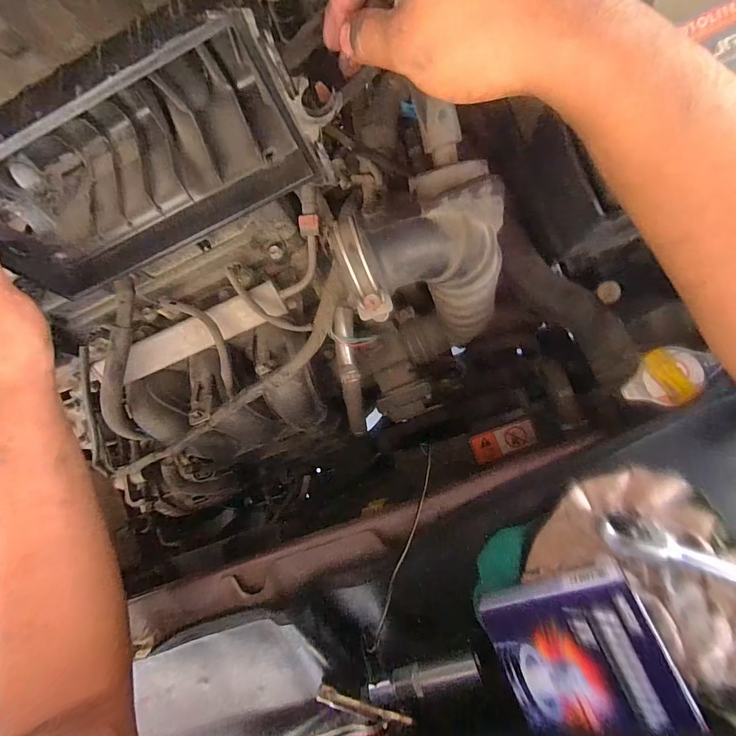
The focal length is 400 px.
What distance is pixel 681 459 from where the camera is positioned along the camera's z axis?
311 millimetres

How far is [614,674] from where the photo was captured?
0.246m

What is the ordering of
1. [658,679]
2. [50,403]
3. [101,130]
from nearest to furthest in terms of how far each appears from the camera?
1. [658,679]
2. [50,403]
3. [101,130]

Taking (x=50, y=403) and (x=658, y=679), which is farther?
(x=50, y=403)

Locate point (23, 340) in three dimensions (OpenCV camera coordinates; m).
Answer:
(-0.242, -0.019, 0.279)

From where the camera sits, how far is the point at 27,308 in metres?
0.284

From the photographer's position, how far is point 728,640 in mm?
250

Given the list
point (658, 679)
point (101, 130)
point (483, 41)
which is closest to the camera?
point (483, 41)

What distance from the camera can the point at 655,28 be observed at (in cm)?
15.7

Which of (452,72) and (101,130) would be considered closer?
(452,72)

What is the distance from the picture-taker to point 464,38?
0.588ft

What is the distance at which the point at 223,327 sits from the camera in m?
0.385

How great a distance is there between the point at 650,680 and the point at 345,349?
0.309 m

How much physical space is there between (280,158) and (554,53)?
227 mm

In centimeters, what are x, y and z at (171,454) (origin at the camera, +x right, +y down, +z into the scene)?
(-19.1, 8.4, 38.6)

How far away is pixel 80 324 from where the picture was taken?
410 mm

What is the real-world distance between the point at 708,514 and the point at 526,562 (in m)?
0.123

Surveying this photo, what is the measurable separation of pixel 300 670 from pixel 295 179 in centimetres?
40.5

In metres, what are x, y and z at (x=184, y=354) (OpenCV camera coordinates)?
(-0.182, -0.013, 0.394)

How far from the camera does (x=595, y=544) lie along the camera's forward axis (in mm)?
274

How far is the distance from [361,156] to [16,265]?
0.990 feet

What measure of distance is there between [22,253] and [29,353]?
97 millimetres

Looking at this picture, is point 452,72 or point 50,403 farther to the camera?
point 50,403
